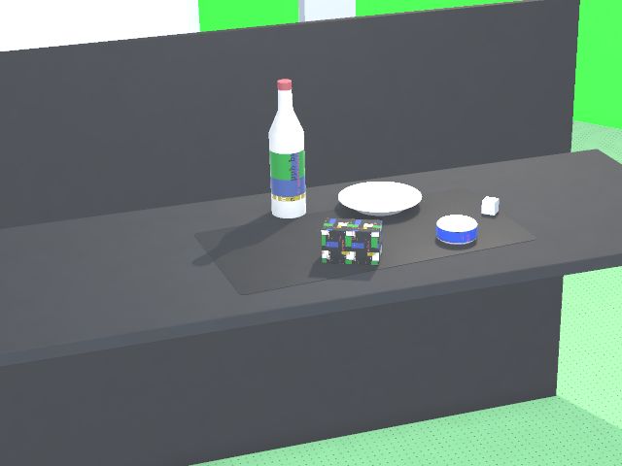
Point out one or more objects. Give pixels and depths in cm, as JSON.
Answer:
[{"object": "cube", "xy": [490, 206], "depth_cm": 272.7}, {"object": "can", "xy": [457, 229], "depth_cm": 257.8}]

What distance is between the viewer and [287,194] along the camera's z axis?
2722 mm

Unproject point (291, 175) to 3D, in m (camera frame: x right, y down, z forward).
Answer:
(-0.043, -0.125, 2.705)

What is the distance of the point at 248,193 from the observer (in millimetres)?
3044

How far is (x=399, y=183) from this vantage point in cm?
292.9

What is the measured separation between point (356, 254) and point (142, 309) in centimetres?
44.6

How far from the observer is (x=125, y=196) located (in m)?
2.954

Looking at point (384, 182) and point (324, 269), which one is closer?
point (324, 269)

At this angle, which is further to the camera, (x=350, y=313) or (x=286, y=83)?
(x=350, y=313)

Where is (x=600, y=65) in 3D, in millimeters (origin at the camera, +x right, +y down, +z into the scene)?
(1306, -757, 5652)

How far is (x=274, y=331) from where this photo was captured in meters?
3.211

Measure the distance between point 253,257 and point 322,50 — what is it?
2.119 feet

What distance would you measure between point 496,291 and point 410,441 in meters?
0.464

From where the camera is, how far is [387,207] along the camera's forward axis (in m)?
2.779

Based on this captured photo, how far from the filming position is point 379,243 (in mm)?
2495

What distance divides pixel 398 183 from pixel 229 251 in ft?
1.586

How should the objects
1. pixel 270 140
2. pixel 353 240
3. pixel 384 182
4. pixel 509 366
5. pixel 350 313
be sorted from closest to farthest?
1. pixel 353 240
2. pixel 270 140
3. pixel 384 182
4. pixel 350 313
5. pixel 509 366

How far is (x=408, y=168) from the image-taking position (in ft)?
10.331
